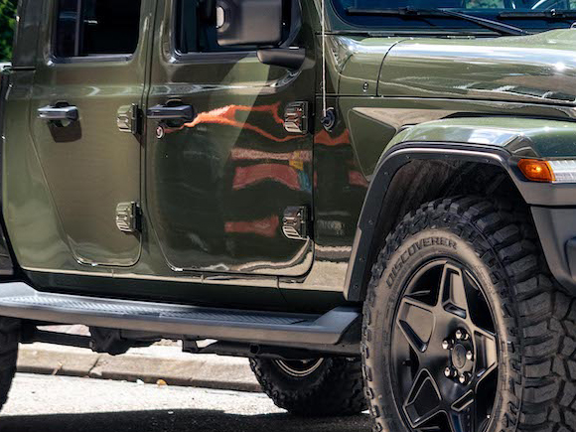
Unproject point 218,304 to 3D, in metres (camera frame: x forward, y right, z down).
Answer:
(8.43, -0.26, 0.33)

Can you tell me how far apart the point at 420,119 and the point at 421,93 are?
0.29 feet

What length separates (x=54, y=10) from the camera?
9.37 metres

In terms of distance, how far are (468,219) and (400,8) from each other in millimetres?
1305

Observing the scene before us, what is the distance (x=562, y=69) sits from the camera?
7.06 metres

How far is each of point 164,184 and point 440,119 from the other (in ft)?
5.07

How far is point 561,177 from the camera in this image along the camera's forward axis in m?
6.72

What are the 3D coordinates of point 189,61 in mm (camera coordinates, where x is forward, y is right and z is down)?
(8469, -372, -585)

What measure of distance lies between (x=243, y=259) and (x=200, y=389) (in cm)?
421

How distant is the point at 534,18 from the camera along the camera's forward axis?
807 centimetres

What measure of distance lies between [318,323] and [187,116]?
111cm

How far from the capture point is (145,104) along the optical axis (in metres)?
8.65

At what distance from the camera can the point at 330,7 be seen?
7.99 meters

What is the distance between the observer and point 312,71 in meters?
7.90

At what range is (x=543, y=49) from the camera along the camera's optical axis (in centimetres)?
727

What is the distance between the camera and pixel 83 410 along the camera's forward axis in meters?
11.2

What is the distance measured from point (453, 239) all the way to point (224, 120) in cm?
149

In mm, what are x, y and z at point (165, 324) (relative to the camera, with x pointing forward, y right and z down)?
(8358, -452, 400)
